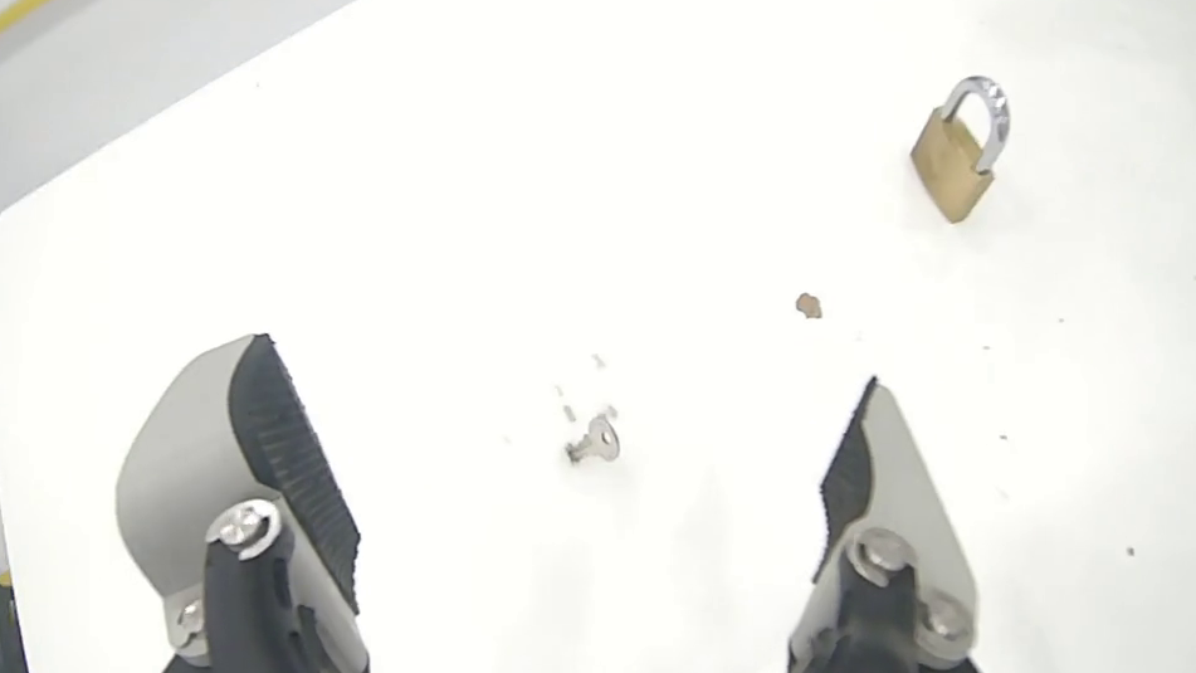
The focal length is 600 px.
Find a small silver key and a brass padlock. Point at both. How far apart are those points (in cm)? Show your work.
Small silver key: pixel (601, 439), depth ≈ 26.8 cm
Brass padlock: pixel (953, 167), depth ≈ 26.9 cm
Gap across the image ≈ 20.3 cm
Depth gap = 26.9 − 26.8 = 0.1 cm
Distance = √(gap across the image² + depth gap²) = √(20.3² + 0.1²) = 20.3 cm
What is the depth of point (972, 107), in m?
0.302
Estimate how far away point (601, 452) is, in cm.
26.6
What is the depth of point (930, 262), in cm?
28.0
